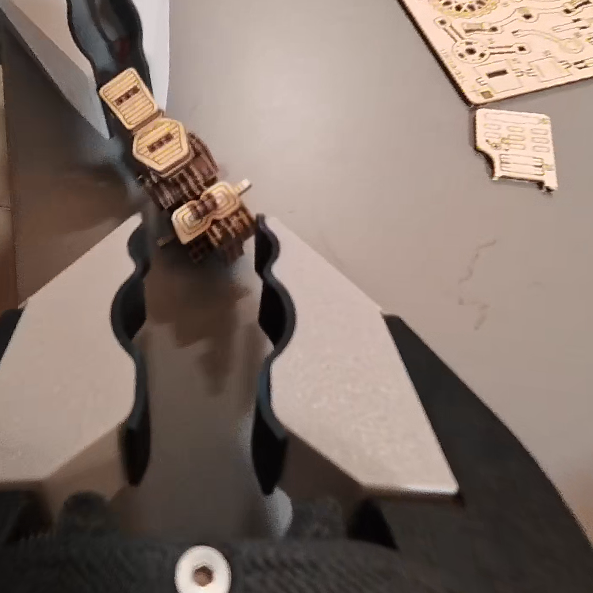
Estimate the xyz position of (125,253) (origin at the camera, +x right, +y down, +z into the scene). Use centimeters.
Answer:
(-4.2, -1.1, 10.4)

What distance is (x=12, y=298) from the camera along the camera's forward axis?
17.7 centimetres

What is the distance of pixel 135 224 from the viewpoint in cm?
11.5

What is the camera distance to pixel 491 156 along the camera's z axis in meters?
0.204

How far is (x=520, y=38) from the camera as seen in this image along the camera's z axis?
23.0 centimetres

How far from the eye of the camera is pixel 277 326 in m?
0.108

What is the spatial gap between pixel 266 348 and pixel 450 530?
108 mm

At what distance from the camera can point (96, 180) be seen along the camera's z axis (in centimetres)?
18.6

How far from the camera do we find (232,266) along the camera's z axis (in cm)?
17.8

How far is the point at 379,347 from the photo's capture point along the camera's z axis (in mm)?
91

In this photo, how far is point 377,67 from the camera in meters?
0.221

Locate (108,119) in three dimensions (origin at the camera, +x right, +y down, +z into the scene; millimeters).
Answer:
(-75, -70, 164)

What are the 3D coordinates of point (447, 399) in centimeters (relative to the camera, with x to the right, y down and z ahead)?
(2.2, 1.6, 8.3)
